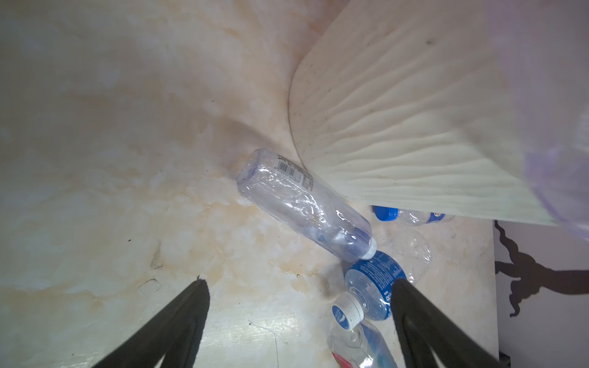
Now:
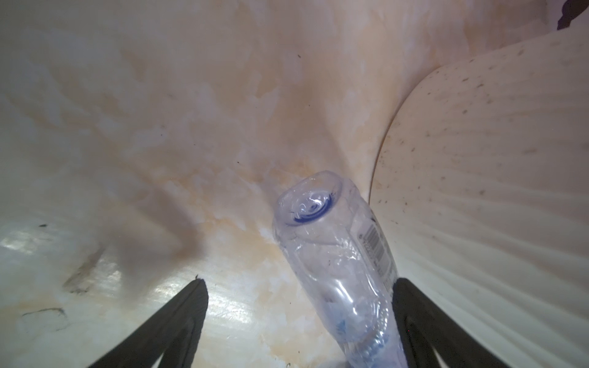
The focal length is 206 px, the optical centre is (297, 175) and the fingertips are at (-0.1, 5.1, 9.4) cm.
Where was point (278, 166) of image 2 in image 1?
[230, 162]
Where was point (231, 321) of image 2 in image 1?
[246, 259]
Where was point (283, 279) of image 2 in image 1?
[266, 224]
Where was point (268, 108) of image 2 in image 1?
[209, 135]
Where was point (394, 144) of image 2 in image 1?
[294, 116]
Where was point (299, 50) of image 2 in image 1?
[211, 97]
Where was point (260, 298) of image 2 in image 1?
[257, 240]
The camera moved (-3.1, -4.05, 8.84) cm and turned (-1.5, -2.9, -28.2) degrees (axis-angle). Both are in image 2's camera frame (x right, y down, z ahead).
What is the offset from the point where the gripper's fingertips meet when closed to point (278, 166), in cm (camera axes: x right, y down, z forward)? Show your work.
Same point in image 1: (230, 162)
Lens distortion: small
Without the rotation = (230, 162) rotated by (1.5, 2.9, 28.2) degrees = (256, 130)
Parallax in y = 130 − 166 = -36 px
Pixels from centre = 130 − 175 = -45 px
Depth = (focal length × move down − pixels from centre × move ahead) ÷ parallax = (206 × (-4.05) − (-45) × 8.84) ÷ (-36) = (-834.3 − (-397.8)) ÷ (-36) = -436.5 ÷ (-36) = 12.1 cm
Right of the camera = (x − centre x) × depth ÷ focal length = (278 − 297) × 12.1 ÷ 206 = -1.1 cm
Down from the camera = (y − centre y) × depth ÷ focal length = (166 − 175) × 12.1 ÷ 206 = -0.5 cm
From the fingertips = (right, down, depth) − fingertips = (-1.1, -0.5, 12.1) − (-0.1, 5.1, 9.4) = (-1.0, -5.6, 2.7) cm
Would closing now pinch that exact spot? no
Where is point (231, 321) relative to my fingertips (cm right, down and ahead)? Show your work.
Same point in image 1: (246, 259)
Lens distortion: small
Without the rotation = (246, 259) rotated by (1.5, 2.9, 28.2) degrees = (226, 221)
Parallax in y = 221 − 321 = -100 px
Pixels from centre = 221 − 175 = 46 px
Depth = (focal length × move down − pixels from centre × move ahead) ÷ parallax = (206 × (-4.05) − 46 × 8.84) ÷ (-100) = (-834.3 − 406.64) ÷ (-100) = -1240.94 ÷ (-100) = 12.4 cm
Right of the camera ≈ -4.0 cm
Down from the camera ≈ 8.2 cm
From the fingertips = (right, down, depth) − fingertips = (-4.0, 8.2, 12.4) − (-0.1, 5.1, 9.4) = (-3.9, 3.1, 3.0) cm
Would closing now pinch that exact spot? no
